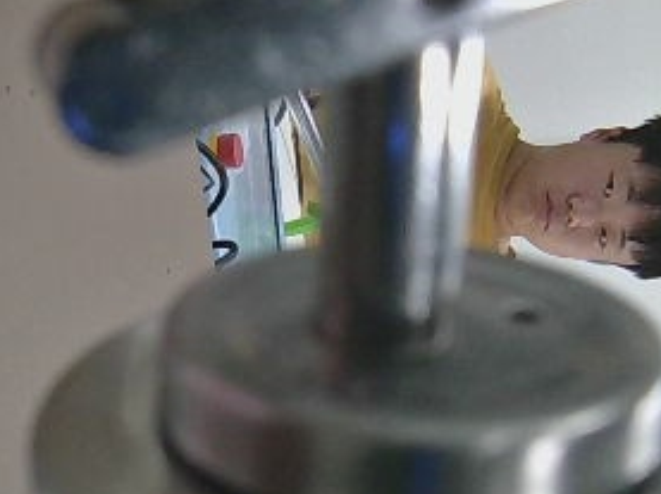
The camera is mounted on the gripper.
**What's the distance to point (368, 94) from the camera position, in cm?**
Maybe 17.0 cm.

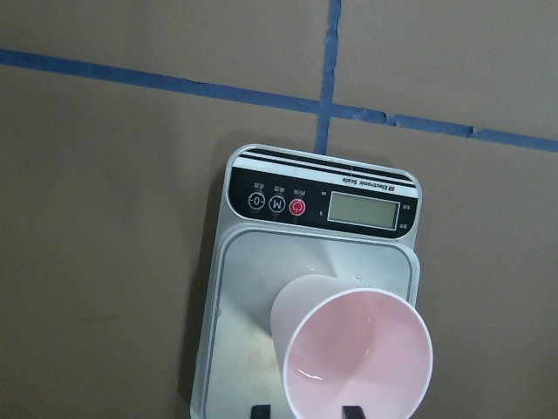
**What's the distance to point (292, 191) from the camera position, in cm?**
Maybe 28.7 cm.

